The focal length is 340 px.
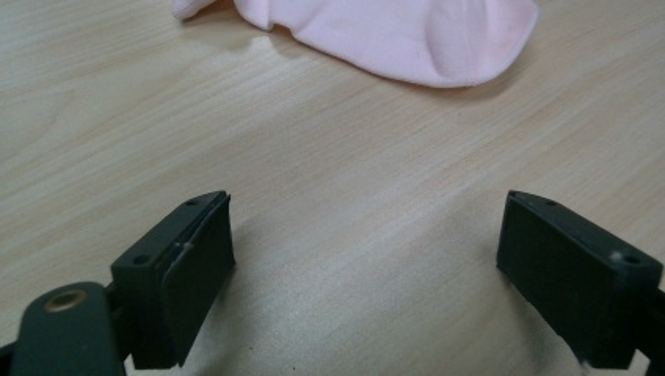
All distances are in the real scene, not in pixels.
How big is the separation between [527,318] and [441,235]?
36mm

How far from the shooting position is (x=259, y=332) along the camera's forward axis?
0.333 ft

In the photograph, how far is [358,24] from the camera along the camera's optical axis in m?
0.160

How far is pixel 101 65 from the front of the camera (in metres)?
0.148

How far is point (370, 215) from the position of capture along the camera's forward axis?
120 mm

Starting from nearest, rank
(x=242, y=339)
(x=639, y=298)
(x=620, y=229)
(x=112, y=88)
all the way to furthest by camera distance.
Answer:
(x=639, y=298) → (x=242, y=339) → (x=620, y=229) → (x=112, y=88)

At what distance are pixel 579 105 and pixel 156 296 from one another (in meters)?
0.172

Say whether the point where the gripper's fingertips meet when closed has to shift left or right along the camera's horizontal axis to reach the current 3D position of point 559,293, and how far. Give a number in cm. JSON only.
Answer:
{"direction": "right", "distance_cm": 4.0}

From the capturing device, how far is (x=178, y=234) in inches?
2.74

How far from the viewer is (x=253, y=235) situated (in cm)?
11.5

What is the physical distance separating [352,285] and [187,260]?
0.056 meters

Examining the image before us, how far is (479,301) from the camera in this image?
0.353 ft

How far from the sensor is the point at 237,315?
0.103 metres

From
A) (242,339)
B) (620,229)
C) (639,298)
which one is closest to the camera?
(639,298)

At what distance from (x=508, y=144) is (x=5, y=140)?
19.6 cm

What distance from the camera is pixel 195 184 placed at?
12.4cm

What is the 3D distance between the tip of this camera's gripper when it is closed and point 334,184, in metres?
0.017

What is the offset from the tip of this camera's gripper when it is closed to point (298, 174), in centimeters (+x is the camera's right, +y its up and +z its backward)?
(-2.2, 1.3, -1.3)

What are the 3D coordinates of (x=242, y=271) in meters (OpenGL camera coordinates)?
(-0.029, -0.027, -0.110)

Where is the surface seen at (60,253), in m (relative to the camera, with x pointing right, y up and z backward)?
(-0.089, -0.021, -0.110)

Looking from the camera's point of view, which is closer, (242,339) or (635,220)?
(242,339)

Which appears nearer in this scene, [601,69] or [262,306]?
[262,306]

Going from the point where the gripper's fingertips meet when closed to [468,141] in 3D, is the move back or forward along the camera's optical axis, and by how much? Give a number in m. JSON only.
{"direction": "forward", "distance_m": 0.023}

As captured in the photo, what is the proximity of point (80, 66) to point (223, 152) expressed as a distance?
8.1 centimetres

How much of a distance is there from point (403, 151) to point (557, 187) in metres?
0.059

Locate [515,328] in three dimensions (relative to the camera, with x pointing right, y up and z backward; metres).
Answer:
(0.056, -0.043, -0.104)

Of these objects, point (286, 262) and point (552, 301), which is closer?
point (552, 301)
